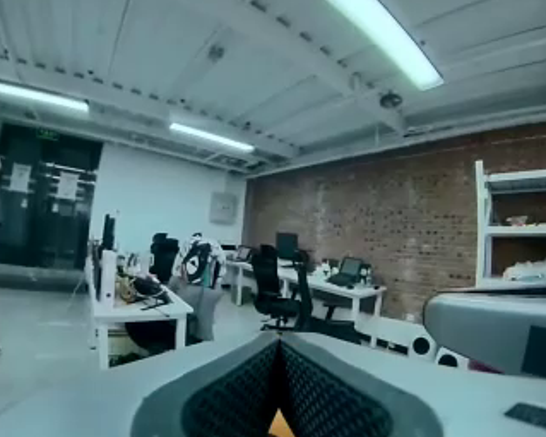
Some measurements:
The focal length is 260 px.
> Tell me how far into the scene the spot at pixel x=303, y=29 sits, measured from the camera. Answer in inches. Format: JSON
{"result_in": 67.9}
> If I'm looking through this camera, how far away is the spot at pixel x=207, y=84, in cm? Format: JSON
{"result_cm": 265.5}
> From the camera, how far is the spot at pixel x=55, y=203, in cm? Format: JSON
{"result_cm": 354.2}
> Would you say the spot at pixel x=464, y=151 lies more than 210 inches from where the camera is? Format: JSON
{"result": false}
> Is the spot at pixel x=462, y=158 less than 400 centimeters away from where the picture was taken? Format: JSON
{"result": true}
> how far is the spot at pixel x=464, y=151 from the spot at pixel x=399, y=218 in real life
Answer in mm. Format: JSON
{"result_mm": 1084}
